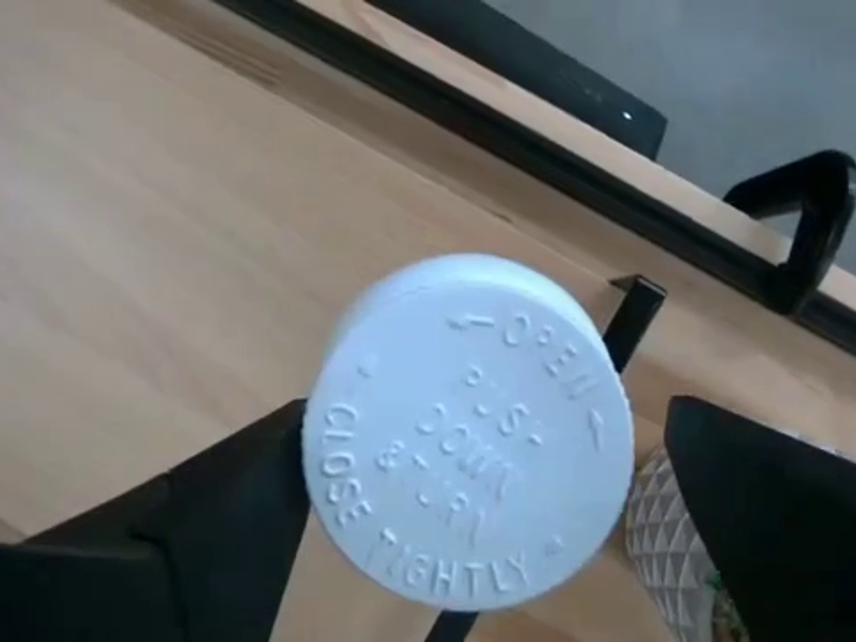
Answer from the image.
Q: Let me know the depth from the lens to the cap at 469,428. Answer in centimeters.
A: 9.2 centimetres.
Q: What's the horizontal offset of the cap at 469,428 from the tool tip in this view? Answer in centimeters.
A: Left by 0.7 centimetres.
